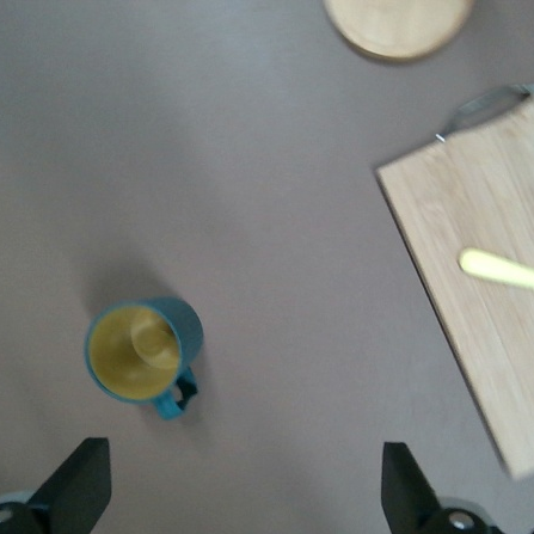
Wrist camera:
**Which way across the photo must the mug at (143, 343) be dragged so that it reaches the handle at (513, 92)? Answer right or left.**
right

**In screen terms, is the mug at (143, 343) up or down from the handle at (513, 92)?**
down

